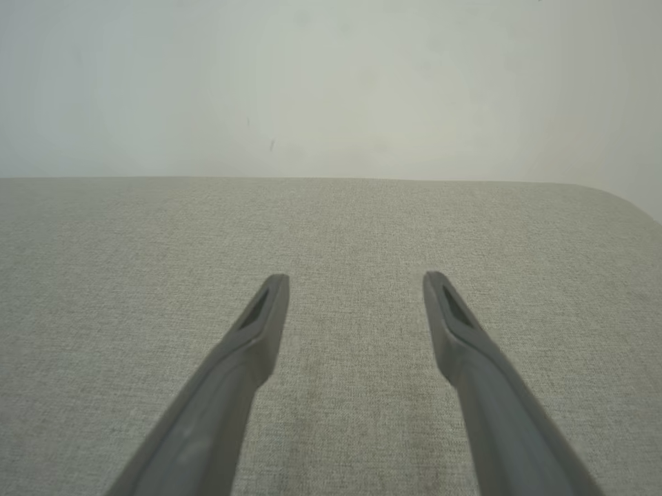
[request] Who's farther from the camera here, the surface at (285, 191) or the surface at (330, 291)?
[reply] The surface at (285, 191)
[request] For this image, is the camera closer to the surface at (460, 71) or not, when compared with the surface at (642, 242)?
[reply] No
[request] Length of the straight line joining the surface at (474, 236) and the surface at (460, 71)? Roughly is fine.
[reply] 33 centimetres
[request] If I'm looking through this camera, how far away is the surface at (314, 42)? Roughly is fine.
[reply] 51 centimetres
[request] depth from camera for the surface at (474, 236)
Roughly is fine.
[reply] 29 centimetres
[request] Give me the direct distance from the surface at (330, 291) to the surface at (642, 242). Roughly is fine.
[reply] 30 centimetres
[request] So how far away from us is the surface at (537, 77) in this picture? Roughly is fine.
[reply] 49 centimetres
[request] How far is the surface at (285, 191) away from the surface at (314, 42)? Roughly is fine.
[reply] 26 centimetres
